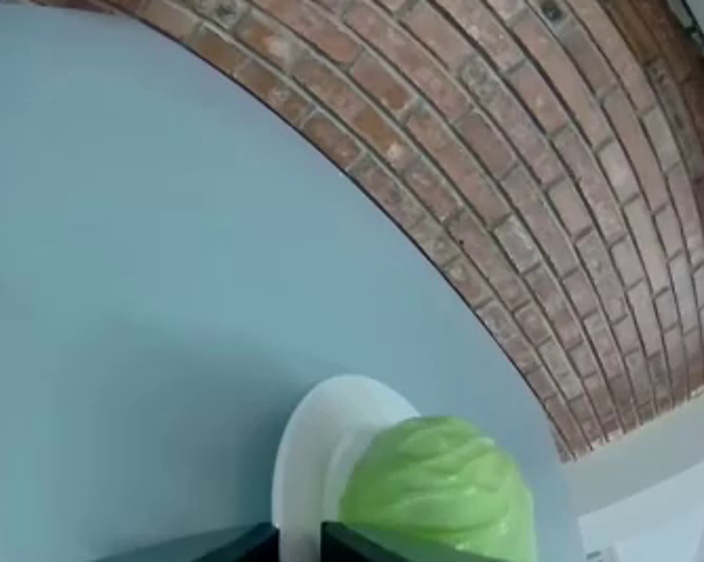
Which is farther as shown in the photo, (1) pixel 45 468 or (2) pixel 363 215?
(2) pixel 363 215

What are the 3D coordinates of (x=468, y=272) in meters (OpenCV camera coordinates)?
(0.221, -0.021, 0.610)

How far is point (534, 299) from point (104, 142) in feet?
2.293

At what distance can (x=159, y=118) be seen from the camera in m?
0.237

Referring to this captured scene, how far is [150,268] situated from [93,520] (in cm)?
11.2

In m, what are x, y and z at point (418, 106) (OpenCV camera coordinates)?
(0.106, -0.276, 0.499)

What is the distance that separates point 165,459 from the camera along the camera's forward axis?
8.4 cm

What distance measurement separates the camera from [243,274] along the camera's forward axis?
0.182 meters

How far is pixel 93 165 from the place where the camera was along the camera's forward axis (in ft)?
0.490

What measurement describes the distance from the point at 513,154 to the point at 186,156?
495 millimetres

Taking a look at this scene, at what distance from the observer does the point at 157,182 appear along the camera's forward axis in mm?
180

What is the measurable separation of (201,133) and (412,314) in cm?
28.0

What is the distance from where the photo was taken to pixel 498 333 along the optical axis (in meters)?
0.660

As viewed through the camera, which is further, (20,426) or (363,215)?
(363,215)

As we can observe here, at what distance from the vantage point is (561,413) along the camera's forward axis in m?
0.742

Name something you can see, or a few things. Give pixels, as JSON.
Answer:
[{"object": "plate", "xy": [321, 453]}, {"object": "cabbage", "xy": [439, 491]}]

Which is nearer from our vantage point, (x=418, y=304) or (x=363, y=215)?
(x=418, y=304)

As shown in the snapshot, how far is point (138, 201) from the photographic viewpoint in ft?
0.516
